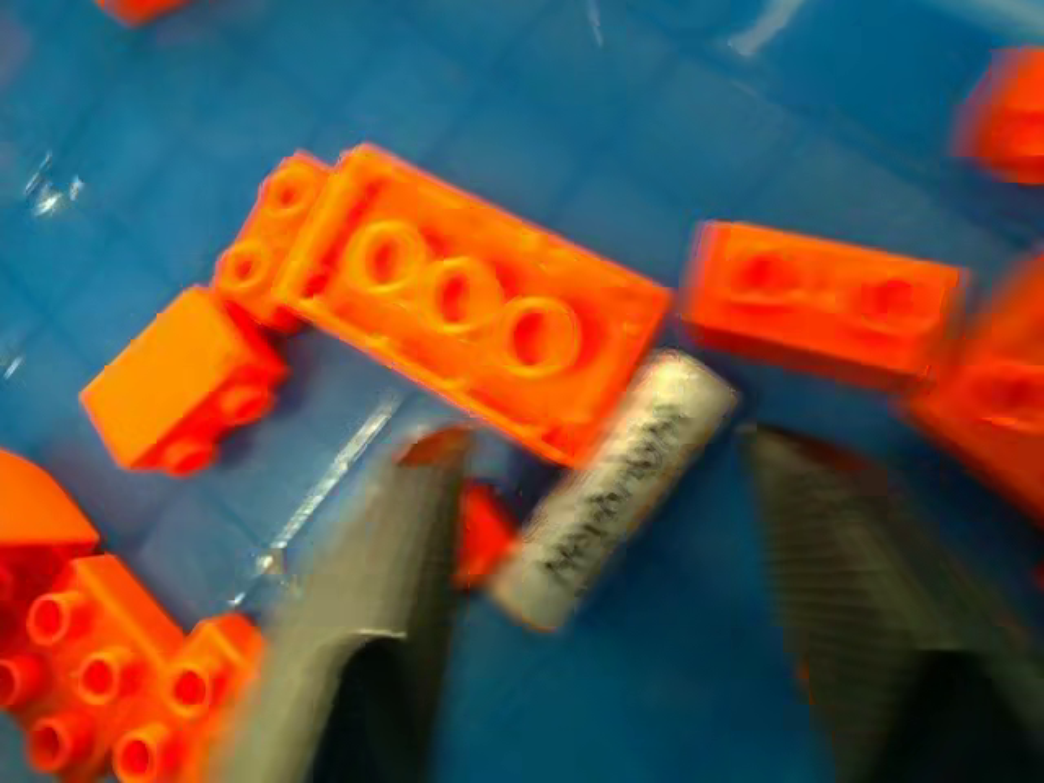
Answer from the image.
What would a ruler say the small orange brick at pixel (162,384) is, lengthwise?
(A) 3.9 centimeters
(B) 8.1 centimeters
(A)

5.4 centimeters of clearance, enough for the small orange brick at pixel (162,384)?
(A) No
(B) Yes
(B)

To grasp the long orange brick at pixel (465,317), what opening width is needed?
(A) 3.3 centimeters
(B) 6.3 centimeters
(A)

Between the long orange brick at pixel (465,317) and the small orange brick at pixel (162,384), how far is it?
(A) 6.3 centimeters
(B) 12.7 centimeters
(A)

